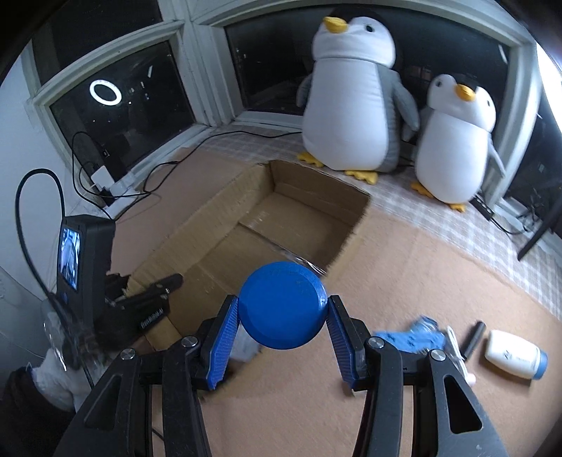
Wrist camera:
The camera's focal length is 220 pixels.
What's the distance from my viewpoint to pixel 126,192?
0.390 metres
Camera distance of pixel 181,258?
0.255 metres
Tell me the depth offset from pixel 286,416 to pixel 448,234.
0.089 metres
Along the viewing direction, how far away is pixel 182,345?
0.071 metres
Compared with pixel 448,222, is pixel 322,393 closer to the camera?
Yep
